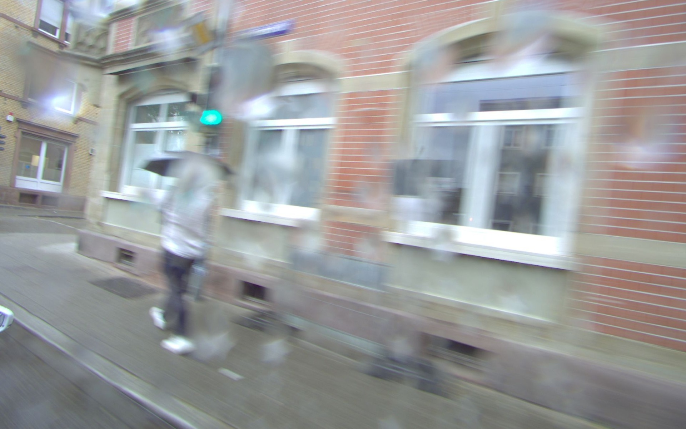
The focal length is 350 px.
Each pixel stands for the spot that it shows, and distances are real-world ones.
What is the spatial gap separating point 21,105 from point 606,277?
906 inches

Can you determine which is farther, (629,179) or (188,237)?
(188,237)

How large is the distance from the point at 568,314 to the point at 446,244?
1176 millimetres

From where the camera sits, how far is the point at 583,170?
3.13 metres

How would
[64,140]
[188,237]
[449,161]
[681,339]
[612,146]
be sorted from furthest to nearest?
[64,140] → [449,161] → [188,237] → [612,146] → [681,339]

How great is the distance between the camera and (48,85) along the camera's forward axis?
17.7 m

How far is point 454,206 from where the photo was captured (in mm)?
4566

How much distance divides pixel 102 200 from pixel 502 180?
8284 mm

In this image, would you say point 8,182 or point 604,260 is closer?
point 604,260

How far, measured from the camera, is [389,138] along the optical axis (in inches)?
158

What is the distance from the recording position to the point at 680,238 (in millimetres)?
2723

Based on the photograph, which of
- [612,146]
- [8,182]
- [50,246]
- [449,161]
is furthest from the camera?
[8,182]

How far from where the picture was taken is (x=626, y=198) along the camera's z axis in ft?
9.54

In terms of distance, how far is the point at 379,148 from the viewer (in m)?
4.04

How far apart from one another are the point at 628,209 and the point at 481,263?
4.08 feet

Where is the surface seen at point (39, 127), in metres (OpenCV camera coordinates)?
(-15.01, -4.59, 17.35)

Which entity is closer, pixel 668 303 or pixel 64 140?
pixel 668 303

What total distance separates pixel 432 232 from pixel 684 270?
80.8 inches

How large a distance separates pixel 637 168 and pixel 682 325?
1.21m

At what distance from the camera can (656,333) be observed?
274 cm

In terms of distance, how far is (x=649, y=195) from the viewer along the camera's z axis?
2831mm

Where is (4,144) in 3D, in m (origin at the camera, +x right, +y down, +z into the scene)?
(-15.36, -3.44, 15.93)

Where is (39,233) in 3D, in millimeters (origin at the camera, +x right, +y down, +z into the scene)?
(-8981, 262, 10384)
